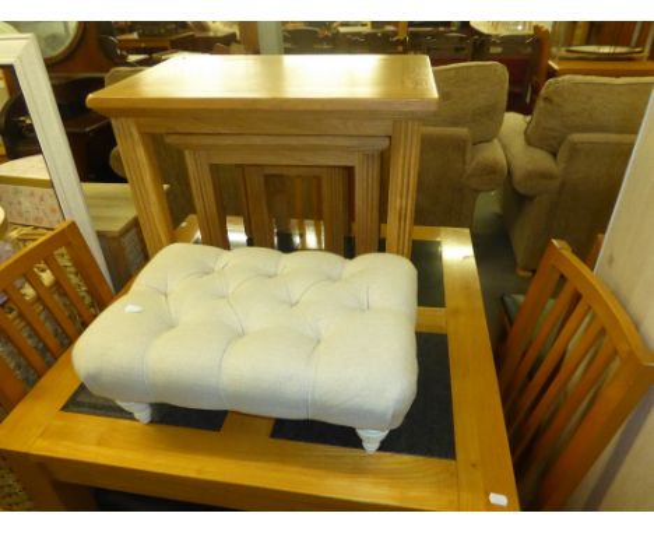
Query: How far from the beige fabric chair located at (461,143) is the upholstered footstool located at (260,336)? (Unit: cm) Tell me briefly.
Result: About 142.2 centimetres apart.
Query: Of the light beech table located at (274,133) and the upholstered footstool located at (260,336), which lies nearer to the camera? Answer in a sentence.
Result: The closer one is the upholstered footstool.
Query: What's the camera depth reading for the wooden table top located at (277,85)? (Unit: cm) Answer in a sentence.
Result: Its depth is about 105.2 centimetres.
